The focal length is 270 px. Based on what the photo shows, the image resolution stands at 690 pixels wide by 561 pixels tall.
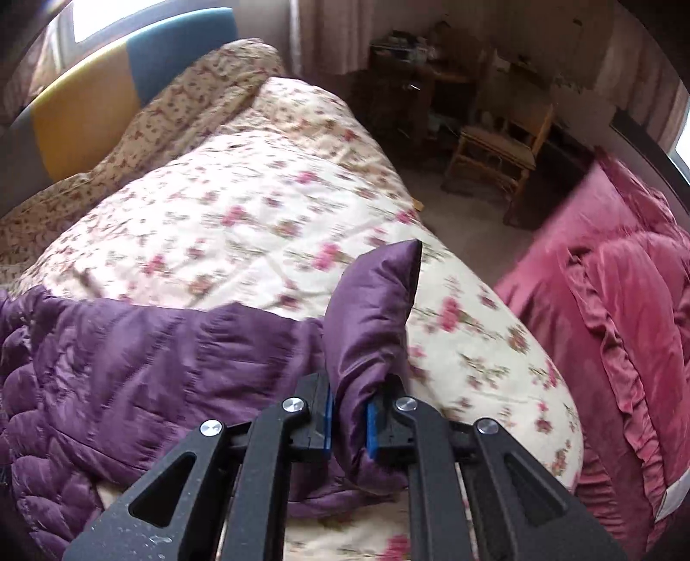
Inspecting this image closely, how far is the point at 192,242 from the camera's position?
0.244 m

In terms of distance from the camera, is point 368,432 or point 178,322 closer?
point 368,432

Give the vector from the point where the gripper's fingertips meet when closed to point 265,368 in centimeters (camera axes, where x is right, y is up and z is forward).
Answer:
(-5.0, -1.4, 2.4)

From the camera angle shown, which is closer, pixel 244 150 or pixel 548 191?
pixel 244 150

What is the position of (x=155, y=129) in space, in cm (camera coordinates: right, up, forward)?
(-57.1, 48.0, 53.7)

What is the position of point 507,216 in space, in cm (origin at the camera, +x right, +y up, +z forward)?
(76.6, 33.1, 103.1)

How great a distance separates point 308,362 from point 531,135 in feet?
4.976

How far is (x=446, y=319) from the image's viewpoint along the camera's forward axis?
0.212 metres

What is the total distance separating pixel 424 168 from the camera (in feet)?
4.011

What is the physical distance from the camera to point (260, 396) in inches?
5.61

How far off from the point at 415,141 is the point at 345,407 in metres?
1.370

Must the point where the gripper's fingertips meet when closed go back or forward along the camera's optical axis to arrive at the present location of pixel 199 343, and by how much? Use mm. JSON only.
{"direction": "forward", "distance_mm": 30}

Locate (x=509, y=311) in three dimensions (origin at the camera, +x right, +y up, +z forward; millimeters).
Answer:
(160, -23, 219)

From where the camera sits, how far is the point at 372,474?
0.070 m

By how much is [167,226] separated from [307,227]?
0.172 metres

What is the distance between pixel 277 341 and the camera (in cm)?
16.6

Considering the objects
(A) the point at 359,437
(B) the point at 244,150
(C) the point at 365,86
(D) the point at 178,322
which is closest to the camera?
(A) the point at 359,437

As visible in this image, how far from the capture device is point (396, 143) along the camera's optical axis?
1.253m

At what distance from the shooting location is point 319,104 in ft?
1.678

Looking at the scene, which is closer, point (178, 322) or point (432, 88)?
point (178, 322)

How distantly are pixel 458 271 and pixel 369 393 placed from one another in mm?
196

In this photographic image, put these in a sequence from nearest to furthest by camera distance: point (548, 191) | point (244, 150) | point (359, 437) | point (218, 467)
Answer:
point (218, 467), point (359, 437), point (244, 150), point (548, 191)

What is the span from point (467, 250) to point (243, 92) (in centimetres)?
97.1

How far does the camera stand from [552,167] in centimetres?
126.6

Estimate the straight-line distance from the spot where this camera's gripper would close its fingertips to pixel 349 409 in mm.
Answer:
49

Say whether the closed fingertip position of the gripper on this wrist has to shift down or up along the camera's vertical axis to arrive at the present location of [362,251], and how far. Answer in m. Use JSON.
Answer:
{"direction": "up", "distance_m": 0.070}

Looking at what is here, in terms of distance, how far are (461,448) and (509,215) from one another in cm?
127.4
